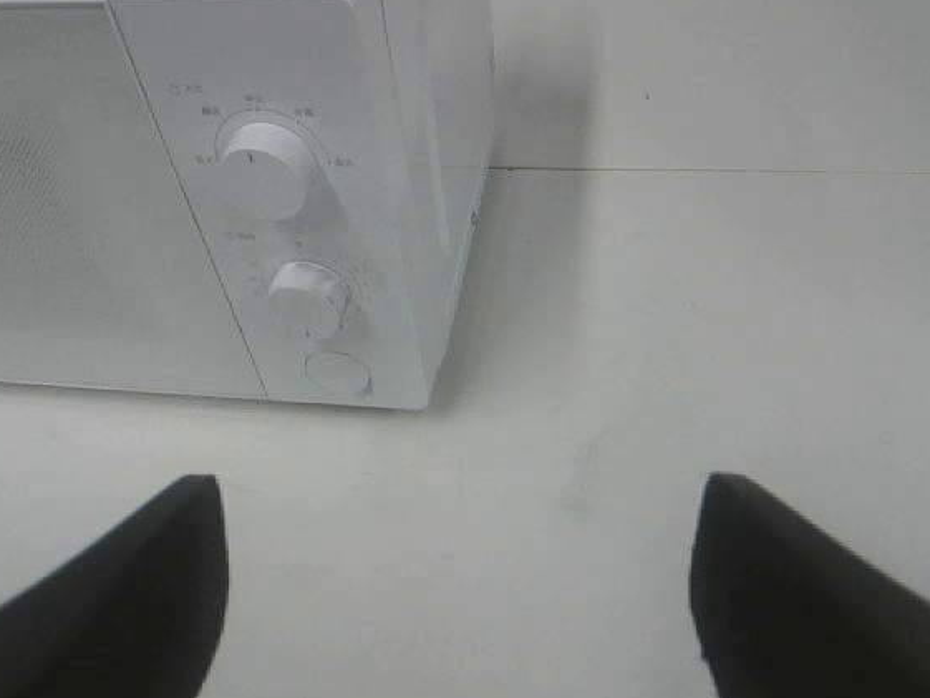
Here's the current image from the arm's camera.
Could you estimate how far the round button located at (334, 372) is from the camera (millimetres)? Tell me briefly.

Close to 438 millimetres.

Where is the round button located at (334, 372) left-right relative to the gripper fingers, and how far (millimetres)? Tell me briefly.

Estimate: 58 millimetres left.

